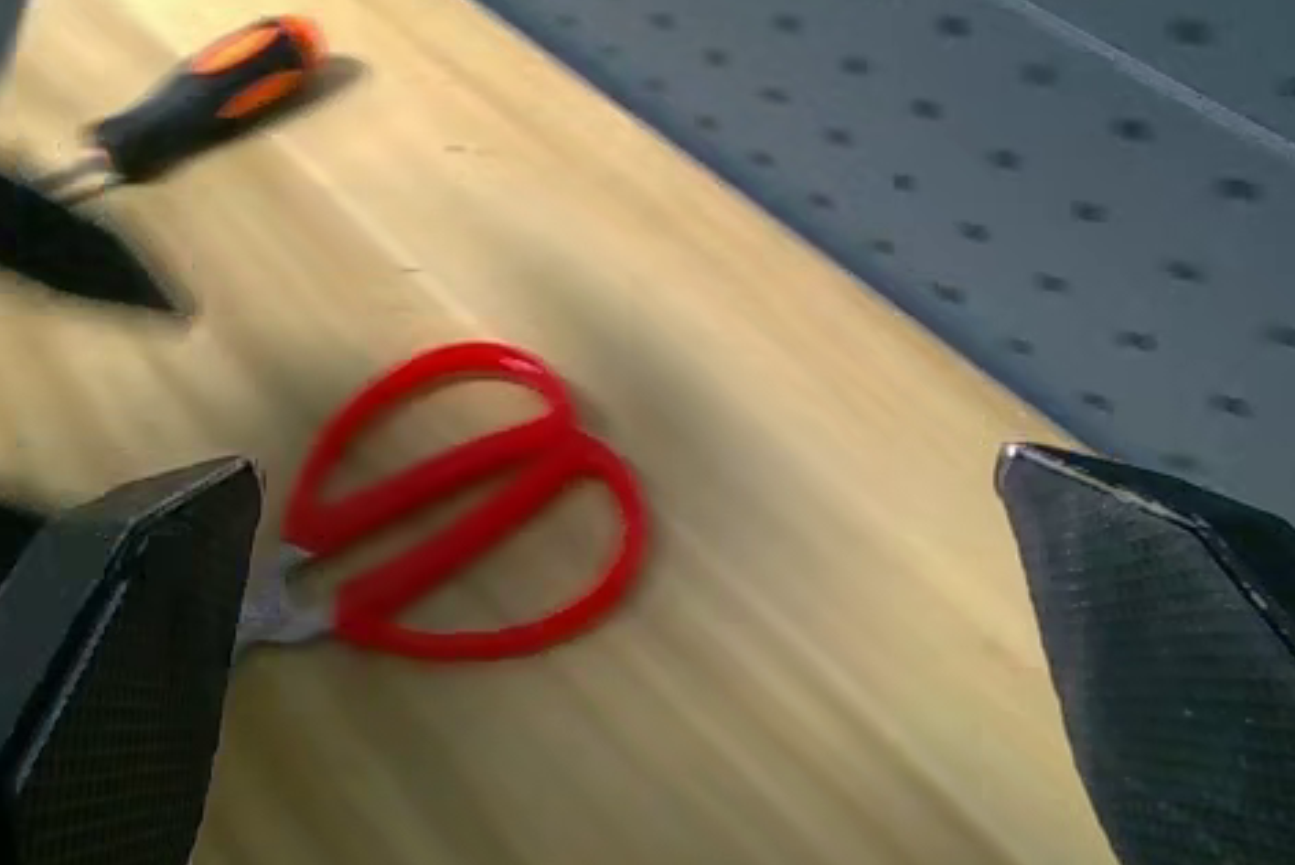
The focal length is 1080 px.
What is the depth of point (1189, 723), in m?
0.07
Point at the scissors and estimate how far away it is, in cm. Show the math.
Position in the image: (539, 457)
Edge pixels: (291, 498), (642, 503)
Span in the image = √((642 - 291)² + (503 - 498)²) = 351 px
Real span ≈ 8.9 cm
Distance from the camera = focal length · real span / span in the image = 1080 · 8.9 / 351 = 27.4 cm
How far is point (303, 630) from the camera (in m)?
0.26
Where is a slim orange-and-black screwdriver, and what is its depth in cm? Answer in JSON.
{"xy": [242, 75], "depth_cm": 36.0}
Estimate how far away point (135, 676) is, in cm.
7.2
